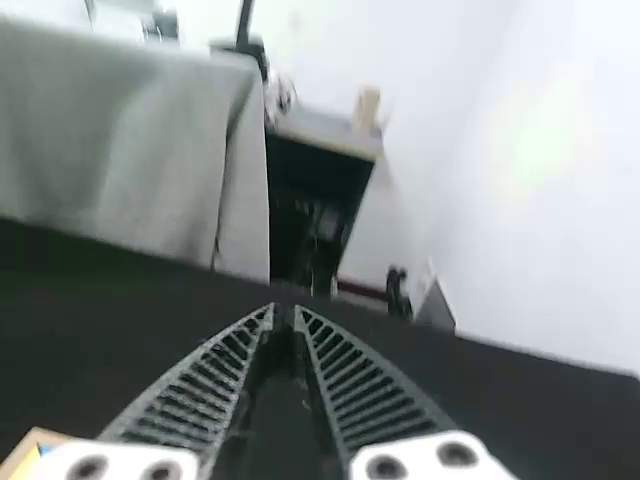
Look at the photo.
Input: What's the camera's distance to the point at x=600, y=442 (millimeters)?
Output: The range from the camera to the point at x=600, y=442 is 425 mm.
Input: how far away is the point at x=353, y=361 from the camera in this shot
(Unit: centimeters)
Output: Looking through the camera, the point at x=353, y=361 is about 10.0 cm away.
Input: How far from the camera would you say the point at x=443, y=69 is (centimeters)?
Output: The estimated depth of the point at x=443, y=69 from the camera is 176.3 cm.
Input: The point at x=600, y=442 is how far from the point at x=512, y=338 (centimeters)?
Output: The actual distance between the point at x=512, y=338 and the point at x=600, y=442 is close to 74.1 cm.
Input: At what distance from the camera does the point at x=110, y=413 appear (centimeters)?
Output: The depth of the point at x=110, y=413 is 33.9 cm.
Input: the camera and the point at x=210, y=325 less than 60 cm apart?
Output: Yep
